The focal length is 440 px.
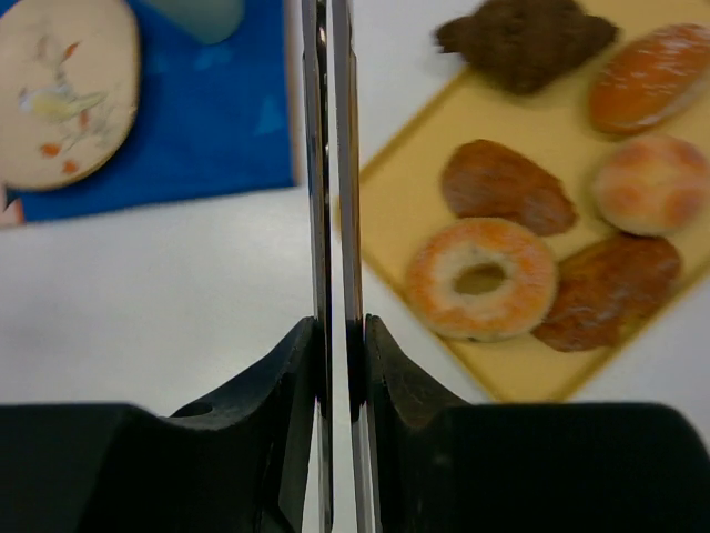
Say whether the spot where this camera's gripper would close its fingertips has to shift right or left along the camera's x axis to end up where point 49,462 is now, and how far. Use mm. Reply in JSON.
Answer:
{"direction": "left", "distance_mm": 17}

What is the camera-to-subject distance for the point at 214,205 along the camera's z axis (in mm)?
377

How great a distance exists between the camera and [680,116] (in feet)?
0.986

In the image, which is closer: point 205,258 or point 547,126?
point 547,126

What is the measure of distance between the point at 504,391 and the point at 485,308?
0.075m

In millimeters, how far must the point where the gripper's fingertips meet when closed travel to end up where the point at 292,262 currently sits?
213

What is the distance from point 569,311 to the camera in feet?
0.901

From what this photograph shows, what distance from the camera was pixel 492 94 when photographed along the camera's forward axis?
0.332m

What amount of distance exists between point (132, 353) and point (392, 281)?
0.235 m

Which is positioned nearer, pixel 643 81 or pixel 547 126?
pixel 643 81

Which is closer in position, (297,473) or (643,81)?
(297,473)

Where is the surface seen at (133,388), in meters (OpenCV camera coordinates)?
(-0.192, 0.102, 0.373)

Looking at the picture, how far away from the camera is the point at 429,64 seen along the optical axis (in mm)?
348

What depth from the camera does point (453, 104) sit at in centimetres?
33.8

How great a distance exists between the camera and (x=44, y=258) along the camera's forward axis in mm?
410

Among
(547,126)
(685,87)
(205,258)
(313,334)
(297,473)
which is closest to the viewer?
(297,473)

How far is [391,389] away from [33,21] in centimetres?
54.2

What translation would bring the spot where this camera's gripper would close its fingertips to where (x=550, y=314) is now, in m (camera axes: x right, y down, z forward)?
(0.130, 0.010, 0.132)

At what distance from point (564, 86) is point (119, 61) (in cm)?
38.5

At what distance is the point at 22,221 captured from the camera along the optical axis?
41.4 cm

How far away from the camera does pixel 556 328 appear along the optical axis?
0.929ft

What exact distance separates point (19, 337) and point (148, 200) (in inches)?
7.20

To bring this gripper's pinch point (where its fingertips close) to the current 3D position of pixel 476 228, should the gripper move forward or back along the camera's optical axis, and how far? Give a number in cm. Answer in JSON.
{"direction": "forward", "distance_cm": 13.7}

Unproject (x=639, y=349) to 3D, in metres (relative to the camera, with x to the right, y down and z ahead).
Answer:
(0.190, 0.054, 0.292)

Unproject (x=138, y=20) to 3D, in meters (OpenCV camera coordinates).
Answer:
(-0.209, -0.237, 0.413)

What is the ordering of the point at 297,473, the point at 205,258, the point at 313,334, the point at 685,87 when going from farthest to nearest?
1. the point at 205,258
2. the point at 685,87
3. the point at 313,334
4. the point at 297,473

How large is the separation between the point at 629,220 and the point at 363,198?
7.24 inches
